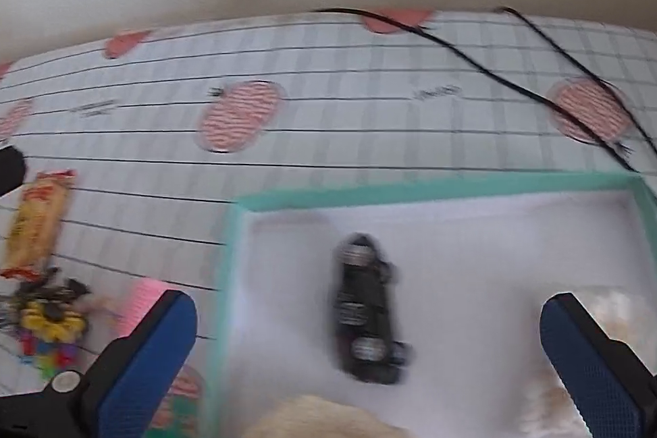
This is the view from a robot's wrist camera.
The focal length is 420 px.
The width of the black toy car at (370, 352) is 2.6 centimetres.
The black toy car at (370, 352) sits 16.0 centimetres from the camera.
